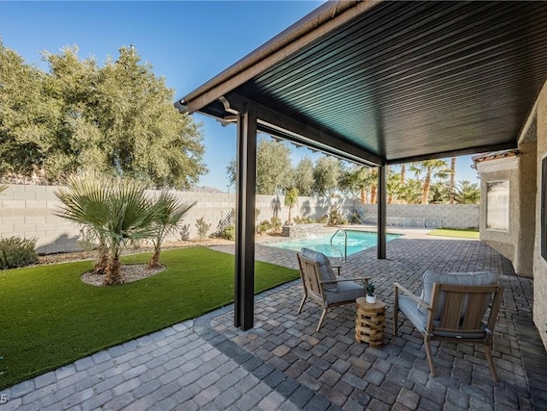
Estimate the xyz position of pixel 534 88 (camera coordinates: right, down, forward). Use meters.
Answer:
(3.28, -1.48, 3.30)

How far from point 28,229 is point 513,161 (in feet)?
47.1

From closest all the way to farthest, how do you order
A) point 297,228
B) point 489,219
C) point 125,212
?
point 125,212
point 489,219
point 297,228

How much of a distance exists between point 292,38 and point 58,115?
11172 mm

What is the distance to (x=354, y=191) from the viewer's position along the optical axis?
76.8 ft

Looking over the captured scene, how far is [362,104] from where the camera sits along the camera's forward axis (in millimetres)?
3629

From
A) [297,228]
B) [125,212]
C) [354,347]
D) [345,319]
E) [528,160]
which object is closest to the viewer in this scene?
[354,347]

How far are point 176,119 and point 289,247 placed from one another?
26.5 ft

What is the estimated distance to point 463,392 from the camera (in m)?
2.29

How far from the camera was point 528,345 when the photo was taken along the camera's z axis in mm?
3119

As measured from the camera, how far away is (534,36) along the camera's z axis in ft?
7.48

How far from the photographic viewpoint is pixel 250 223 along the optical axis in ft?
10.9

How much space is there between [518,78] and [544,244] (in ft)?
6.89

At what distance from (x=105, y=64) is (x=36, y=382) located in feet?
38.6

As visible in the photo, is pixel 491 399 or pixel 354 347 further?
pixel 354 347

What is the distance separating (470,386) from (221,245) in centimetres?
835

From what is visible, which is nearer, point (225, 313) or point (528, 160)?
point (225, 313)

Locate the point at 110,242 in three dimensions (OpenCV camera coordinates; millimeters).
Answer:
(-3201, 713, 4646)

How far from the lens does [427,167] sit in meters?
20.5

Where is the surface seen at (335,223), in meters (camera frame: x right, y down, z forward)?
(4.59, 1.38, 18.94)

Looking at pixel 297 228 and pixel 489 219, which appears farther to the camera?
pixel 297 228

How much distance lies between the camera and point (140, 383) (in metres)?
2.24

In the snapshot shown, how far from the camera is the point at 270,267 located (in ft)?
21.5
